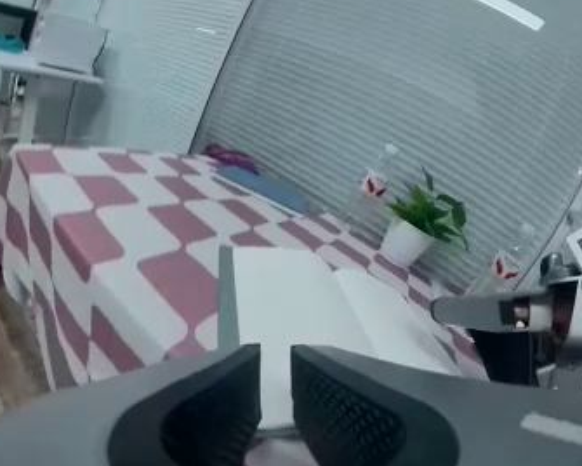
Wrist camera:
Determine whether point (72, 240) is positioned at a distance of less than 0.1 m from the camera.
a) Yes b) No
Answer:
b
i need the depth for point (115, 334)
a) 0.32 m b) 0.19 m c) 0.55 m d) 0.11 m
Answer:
b
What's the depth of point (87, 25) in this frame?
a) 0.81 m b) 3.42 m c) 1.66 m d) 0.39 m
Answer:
a
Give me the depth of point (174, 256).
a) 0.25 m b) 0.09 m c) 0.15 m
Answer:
a
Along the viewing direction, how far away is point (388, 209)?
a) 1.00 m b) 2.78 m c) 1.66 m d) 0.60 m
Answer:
d
